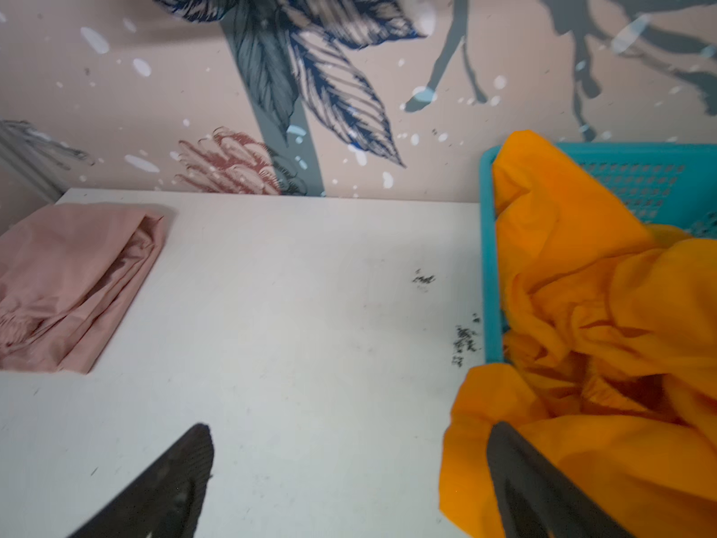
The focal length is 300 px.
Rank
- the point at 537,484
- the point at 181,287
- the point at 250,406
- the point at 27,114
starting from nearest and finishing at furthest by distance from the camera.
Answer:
the point at 537,484, the point at 250,406, the point at 181,287, the point at 27,114

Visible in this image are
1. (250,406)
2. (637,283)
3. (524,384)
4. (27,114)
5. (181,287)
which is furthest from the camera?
(27,114)

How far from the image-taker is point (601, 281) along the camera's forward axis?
12.91 inches

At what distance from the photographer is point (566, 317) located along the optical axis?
12.21 inches

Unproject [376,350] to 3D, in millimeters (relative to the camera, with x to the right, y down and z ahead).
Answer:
(21, 91, 363)

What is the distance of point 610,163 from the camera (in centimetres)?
35.0

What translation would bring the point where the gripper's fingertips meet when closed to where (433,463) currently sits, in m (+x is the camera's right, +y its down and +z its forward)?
(0.075, 0.126, 0.201)

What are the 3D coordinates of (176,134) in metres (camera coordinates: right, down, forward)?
(-0.312, -0.216, 0.506)

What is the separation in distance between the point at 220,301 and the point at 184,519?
1.257ft

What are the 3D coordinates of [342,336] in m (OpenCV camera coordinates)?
(-0.021, 0.079, 0.378)

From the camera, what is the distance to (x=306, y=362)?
366mm

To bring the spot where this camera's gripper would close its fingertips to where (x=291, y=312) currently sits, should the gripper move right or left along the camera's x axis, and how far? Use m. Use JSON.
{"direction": "left", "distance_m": 0.087}

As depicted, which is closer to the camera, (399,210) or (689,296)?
(689,296)

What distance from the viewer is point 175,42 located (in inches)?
15.44

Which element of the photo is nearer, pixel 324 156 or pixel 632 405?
pixel 632 405

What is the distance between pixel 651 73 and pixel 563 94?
2.99 inches

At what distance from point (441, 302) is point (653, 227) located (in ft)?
0.83

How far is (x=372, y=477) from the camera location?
0.970 feet

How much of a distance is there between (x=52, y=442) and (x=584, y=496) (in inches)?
20.62

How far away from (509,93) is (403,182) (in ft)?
0.58

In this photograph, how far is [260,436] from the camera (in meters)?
0.33

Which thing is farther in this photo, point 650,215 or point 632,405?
point 650,215

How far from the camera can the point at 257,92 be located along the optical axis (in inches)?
16.67

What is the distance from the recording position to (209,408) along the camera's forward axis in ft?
1.15

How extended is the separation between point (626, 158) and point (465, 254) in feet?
0.64

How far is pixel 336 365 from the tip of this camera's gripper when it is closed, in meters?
0.27

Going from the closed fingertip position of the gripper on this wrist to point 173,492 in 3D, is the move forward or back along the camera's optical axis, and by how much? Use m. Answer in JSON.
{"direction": "back", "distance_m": 0.022}
